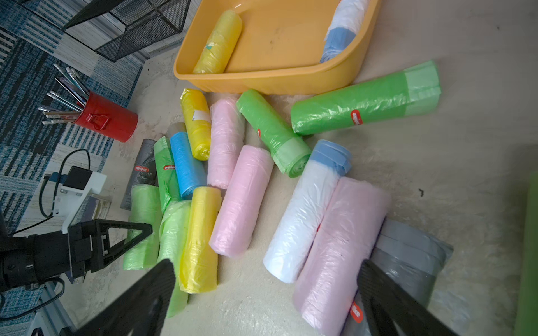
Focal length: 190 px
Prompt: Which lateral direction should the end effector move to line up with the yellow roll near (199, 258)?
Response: Left

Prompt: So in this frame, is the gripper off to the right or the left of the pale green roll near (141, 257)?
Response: Right

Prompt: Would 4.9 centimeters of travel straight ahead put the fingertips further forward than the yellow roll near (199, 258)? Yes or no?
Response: No

